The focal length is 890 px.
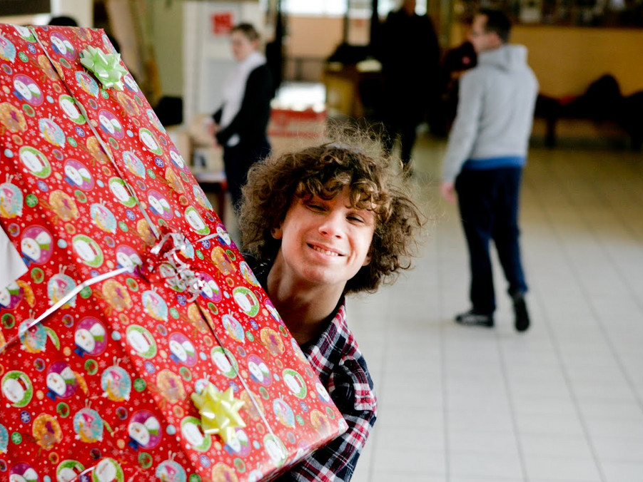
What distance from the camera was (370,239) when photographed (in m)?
1.40

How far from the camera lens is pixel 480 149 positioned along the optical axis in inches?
186

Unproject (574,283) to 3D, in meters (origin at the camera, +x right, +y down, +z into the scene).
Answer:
(1.69, 0.28, 5.97)

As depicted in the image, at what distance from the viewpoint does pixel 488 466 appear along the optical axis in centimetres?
351

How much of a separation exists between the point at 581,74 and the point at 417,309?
7.39m

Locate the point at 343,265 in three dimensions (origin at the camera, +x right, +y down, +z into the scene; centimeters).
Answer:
(3, 4, 134)

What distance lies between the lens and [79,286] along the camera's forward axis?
0.92 m

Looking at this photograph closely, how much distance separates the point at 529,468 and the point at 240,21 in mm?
5482

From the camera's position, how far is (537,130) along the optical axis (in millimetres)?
11868

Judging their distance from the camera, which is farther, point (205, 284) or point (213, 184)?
point (213, 184)

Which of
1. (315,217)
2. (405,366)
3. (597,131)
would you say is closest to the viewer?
(315,217)

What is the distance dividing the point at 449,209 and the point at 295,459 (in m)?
7.20

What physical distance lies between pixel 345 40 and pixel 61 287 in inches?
484

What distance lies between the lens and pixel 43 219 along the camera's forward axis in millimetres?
939

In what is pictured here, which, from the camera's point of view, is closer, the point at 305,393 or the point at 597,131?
the point at 305,393

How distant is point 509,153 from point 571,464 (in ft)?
5.89

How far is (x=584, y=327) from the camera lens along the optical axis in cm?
513

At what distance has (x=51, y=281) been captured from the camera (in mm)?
933

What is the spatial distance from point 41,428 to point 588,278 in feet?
18.2

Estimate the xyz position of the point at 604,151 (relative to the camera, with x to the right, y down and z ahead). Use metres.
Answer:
(3.57, -1.13, 11.32)

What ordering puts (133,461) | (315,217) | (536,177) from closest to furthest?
(133,461), (315,217), (536,177)

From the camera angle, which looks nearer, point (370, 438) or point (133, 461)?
point (133, 461)

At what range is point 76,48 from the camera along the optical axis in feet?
3.67
